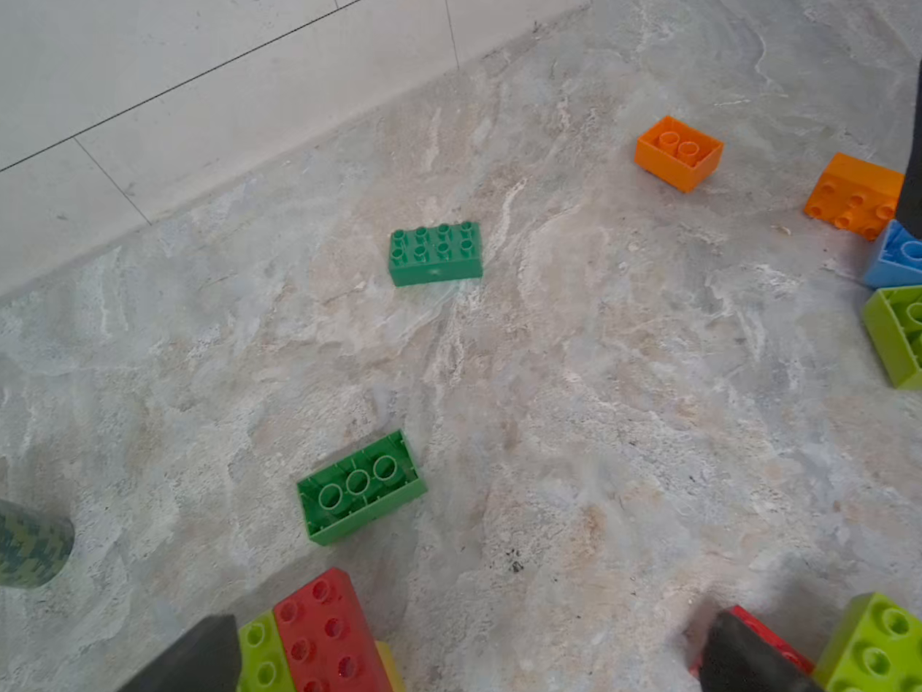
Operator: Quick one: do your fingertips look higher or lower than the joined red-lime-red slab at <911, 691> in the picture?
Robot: Higher
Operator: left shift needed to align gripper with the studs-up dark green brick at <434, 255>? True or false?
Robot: True
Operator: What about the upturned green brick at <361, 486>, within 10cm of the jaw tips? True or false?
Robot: False
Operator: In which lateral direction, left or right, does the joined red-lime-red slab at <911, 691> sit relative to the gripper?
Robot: Right
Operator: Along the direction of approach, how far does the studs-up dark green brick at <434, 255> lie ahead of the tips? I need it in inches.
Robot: 10.1in
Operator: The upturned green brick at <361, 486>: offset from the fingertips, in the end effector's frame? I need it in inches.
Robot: Left by 2.3in, down by 3.7in and forward by 5.7in
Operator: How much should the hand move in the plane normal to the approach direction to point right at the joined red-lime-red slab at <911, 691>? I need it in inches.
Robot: Right by 6.0in and down by 3.4in
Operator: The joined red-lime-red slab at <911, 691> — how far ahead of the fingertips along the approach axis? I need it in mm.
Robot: 39mm
